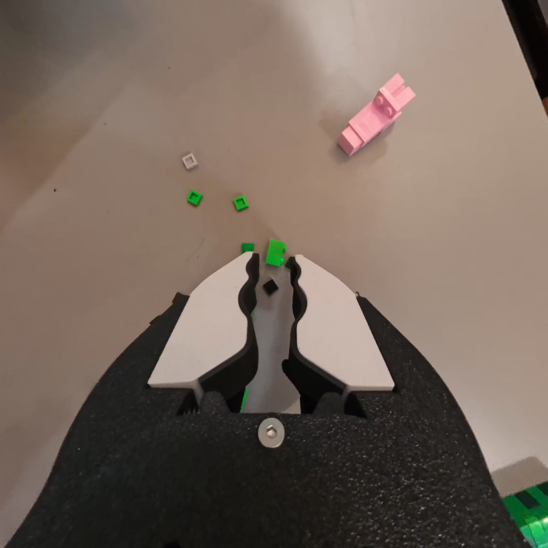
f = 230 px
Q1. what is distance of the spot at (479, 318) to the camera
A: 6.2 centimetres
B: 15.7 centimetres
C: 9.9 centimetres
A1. B: 15.7 centimetres

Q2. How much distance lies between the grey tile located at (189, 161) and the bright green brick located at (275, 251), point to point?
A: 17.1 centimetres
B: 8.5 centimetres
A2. B: 8.5 centimetres

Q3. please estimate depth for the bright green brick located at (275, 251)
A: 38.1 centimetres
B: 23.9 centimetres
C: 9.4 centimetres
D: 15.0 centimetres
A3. D: 15.0 centimetres

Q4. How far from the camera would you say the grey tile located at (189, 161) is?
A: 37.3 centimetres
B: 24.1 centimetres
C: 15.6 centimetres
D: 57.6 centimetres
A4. C: 15.6 centimetres

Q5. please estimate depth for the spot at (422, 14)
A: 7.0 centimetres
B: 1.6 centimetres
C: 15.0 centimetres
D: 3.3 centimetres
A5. C: 15.0 centimetres

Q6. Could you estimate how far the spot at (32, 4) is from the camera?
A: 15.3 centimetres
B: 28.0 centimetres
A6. A: 15.3 centimetres

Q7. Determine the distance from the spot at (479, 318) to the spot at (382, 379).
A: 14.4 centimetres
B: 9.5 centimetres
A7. A: 14.4 centimetres

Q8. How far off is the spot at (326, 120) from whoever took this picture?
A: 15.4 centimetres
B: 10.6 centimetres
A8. A: 15.4 centimetres

